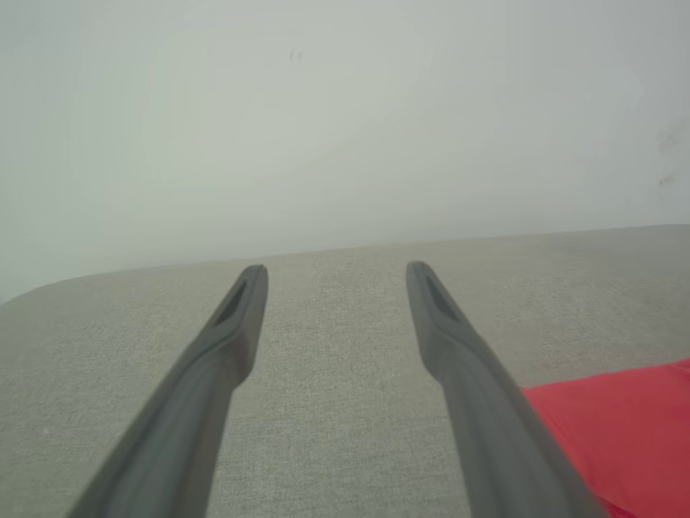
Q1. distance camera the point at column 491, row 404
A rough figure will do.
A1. 0.06 metres

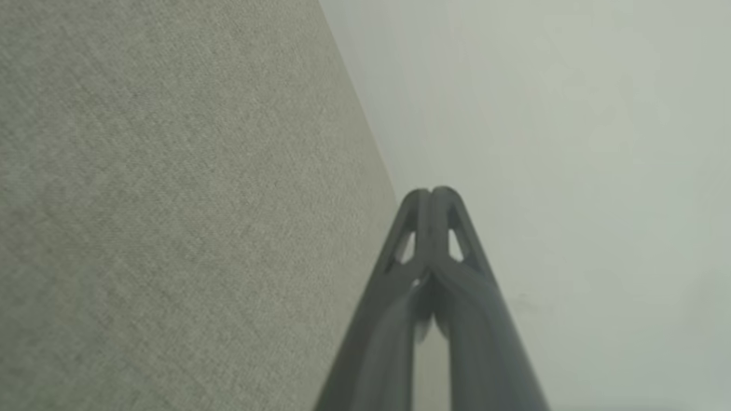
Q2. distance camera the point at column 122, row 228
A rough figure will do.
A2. 0.18 metres

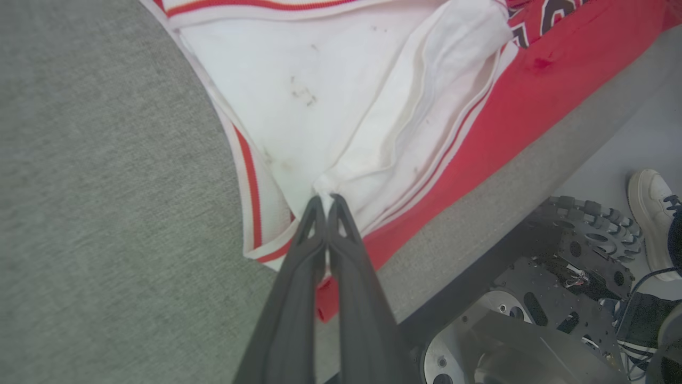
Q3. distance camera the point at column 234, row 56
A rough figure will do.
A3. 0.11 metres

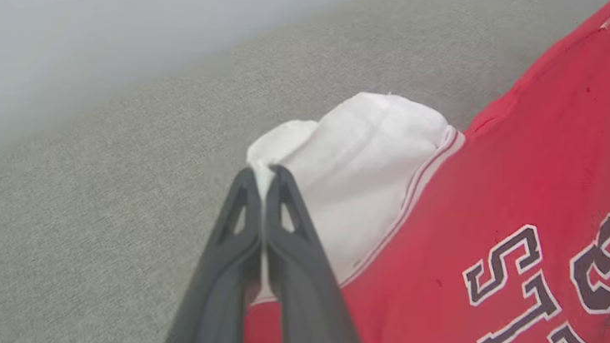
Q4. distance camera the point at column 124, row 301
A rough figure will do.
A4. 0.26 metres

